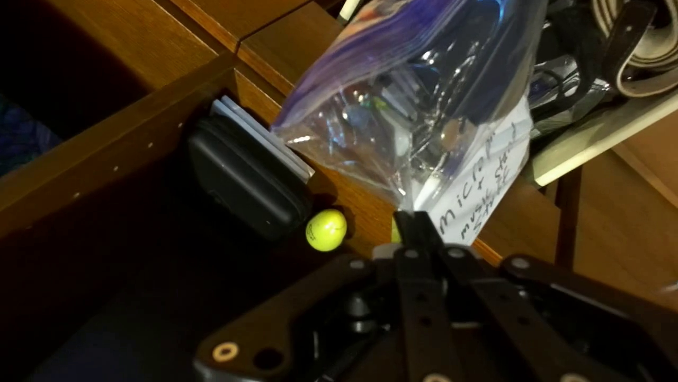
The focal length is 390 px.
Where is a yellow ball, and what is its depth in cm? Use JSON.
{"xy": [326, 229], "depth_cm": 36.4}
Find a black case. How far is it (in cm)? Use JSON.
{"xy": [246, 177], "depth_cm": 31.6}
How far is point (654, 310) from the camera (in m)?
0.098
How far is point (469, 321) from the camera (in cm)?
10.3
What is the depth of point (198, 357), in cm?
8.2
